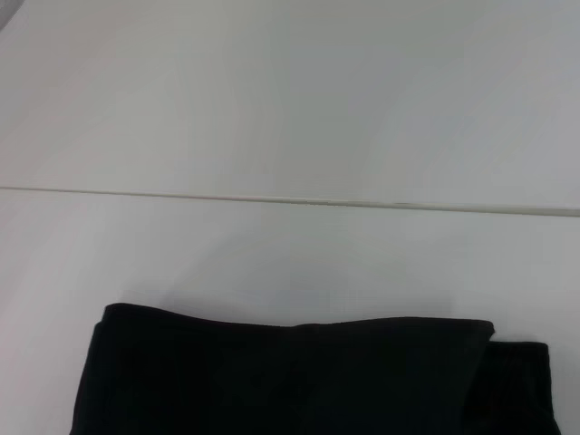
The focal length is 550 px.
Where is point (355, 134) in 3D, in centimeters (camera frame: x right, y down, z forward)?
(4.5, -6.4, 41.2)

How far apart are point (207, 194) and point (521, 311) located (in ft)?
0.792

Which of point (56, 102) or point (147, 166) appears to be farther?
point (56, 102)

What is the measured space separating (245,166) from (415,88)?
143 mm

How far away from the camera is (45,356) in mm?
393

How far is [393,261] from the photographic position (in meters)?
0.340

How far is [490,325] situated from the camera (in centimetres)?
29.7

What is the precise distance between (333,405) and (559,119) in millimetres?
231

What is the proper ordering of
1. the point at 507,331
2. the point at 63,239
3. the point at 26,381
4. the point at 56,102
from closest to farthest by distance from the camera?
the point at 507,331 → the point at 26,381 → the point at 63,239 → the point at 56,102

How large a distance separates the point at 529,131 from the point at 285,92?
0.652 ft

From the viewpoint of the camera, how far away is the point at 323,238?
1.208ft

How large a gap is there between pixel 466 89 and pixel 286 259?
0.180m

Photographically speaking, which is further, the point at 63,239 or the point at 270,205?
the point at 63,239

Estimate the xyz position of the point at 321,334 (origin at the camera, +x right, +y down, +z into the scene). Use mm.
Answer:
(15, 69, 327)

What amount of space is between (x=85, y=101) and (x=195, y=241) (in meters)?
0.254

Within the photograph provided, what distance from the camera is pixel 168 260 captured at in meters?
0.405

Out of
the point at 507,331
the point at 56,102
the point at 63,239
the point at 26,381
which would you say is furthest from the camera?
the point at 56,102

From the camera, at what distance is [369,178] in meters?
0.383

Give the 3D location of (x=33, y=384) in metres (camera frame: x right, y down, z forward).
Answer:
(-0.181, 0.114, 0.383)

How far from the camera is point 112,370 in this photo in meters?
0.341

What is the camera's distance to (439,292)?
0.319 metres

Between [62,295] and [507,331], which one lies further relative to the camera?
[62,295]

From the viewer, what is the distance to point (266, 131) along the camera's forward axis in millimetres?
447
